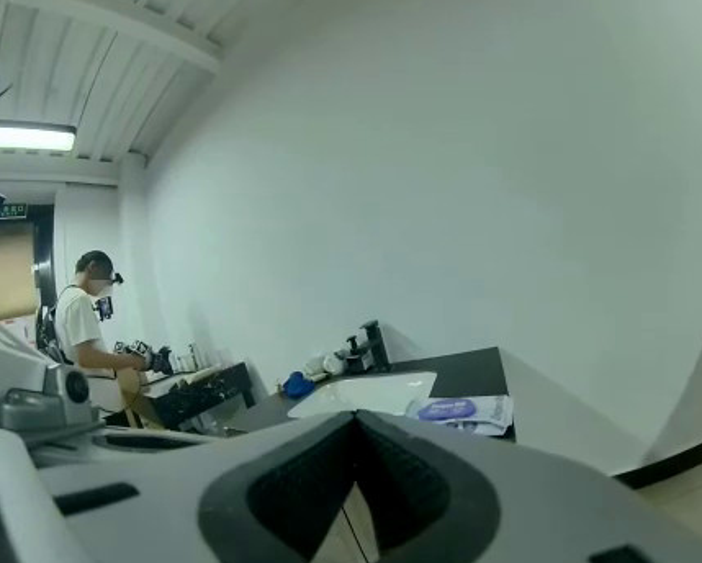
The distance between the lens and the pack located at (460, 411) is 38 cm.
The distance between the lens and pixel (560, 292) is 62 cm.
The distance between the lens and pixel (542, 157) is 61 cm.
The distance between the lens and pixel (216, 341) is 141 cm.
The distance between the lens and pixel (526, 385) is 66 cm.
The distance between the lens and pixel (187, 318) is 158 cm.
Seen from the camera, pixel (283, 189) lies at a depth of 108 cm.
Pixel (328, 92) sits 95 cm from the camera.
